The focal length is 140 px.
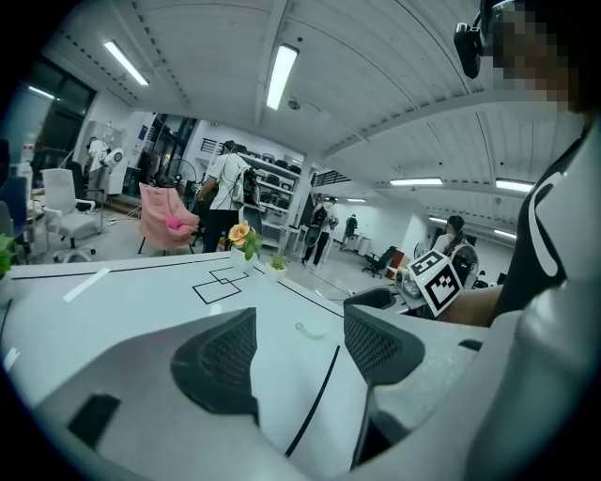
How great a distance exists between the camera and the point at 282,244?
3637mm

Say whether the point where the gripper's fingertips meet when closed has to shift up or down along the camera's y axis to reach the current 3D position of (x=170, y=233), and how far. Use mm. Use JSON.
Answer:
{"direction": "up", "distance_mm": 116}

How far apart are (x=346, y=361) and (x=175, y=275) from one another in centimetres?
41.9

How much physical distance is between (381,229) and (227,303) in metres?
5.394

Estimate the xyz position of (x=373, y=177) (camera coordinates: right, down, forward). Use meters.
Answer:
(2.246, -1.974, 4.042)

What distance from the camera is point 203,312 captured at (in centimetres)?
22.0

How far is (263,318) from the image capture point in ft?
0.878

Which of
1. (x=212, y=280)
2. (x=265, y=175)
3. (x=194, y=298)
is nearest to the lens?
(x=194, y=298)

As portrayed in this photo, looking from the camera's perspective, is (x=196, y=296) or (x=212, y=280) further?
(x=212, y=280)

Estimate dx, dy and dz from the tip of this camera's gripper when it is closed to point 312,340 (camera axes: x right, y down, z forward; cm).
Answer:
(1.1, 15.0, 13.9)

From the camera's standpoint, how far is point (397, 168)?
280.0 cm

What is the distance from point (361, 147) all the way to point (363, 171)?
4.173 ft

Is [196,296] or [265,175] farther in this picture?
[265,175]

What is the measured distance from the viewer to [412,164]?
251.6cm

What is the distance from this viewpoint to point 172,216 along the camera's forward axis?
1.571 metres

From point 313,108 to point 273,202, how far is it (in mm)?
2138

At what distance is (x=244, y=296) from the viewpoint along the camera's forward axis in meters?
0.315

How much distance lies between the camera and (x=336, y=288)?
8.064 feet

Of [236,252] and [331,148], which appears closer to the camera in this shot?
[236,252]

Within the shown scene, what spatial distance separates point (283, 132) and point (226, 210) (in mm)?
3137

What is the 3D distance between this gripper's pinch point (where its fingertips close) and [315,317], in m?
0.259

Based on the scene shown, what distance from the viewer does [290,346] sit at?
0.222 m

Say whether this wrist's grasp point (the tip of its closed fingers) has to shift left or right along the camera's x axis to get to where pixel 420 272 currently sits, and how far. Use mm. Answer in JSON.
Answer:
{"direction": "right", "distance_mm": 180}

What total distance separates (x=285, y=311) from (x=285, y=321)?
0.034 metres

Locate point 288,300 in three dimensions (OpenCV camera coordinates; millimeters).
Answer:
(-37, 165, 364)

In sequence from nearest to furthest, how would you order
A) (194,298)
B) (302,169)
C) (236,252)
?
1. (194,298)
2. (236,252)
3. (302,169)

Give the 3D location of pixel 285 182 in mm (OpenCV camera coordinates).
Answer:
(-427, -1375, 3311)
